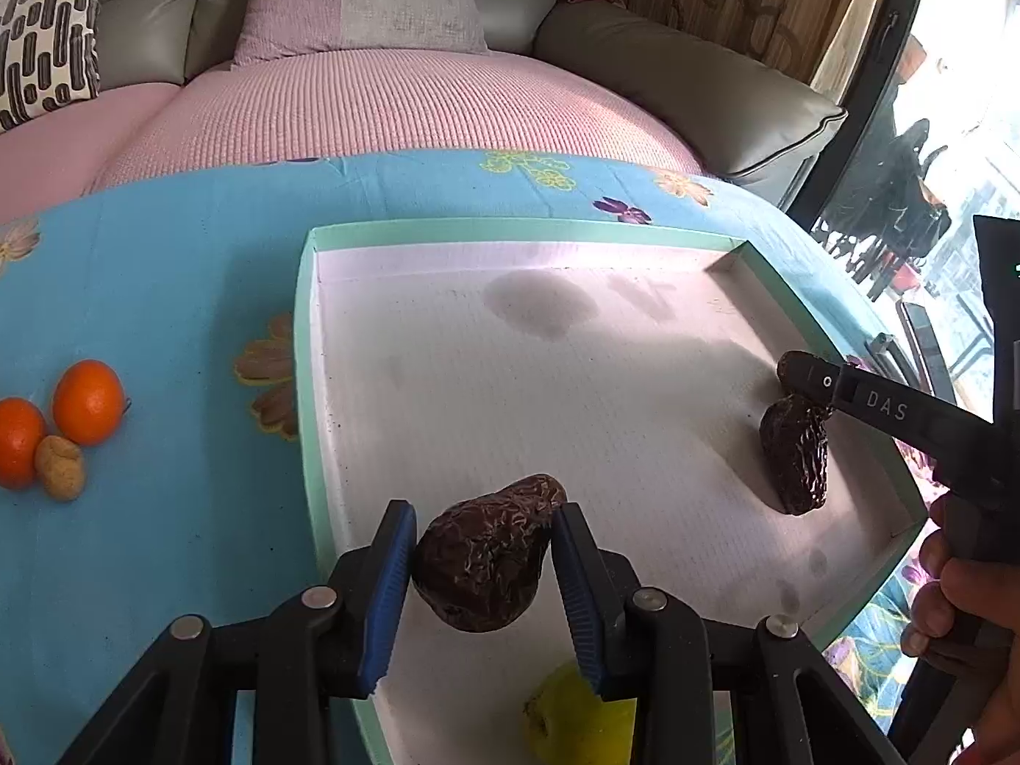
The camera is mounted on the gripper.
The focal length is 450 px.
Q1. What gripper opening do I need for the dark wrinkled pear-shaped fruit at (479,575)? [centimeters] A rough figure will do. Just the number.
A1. 3

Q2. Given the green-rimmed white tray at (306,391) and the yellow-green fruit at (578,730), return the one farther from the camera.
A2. green-rimmed white tray

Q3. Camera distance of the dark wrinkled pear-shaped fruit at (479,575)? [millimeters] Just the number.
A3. 106

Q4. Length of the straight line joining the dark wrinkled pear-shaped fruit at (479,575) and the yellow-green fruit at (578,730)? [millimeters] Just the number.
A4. 50

